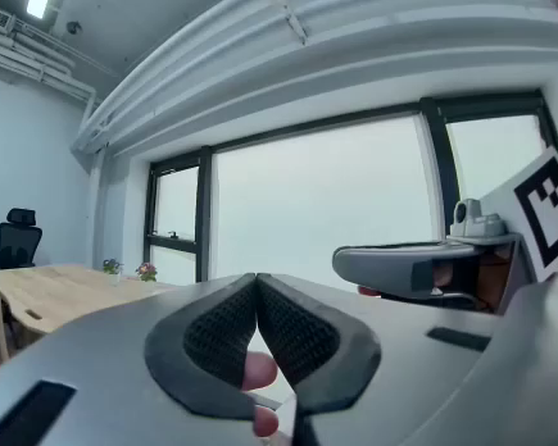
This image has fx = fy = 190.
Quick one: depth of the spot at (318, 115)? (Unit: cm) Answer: 112.3 centimetres
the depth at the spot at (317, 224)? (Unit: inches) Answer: 49.7 inches
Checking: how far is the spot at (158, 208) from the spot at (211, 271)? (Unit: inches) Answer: 41.0 inches
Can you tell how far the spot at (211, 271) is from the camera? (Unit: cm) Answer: 163.5 centimetres
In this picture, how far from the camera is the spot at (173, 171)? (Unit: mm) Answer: 1815 millimetres
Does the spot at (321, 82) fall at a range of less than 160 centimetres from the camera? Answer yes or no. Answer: Yes
